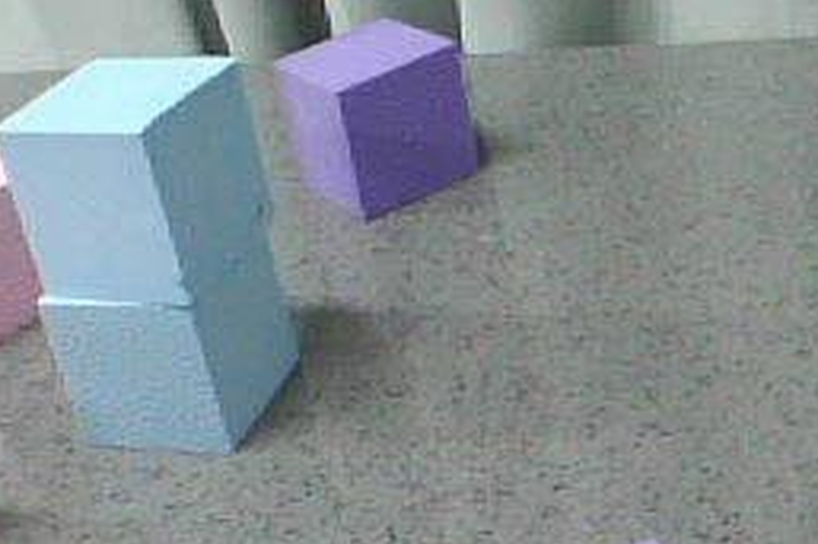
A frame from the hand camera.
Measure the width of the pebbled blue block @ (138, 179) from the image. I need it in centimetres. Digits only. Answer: 8.1
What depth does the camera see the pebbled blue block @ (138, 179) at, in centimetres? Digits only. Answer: 48.0
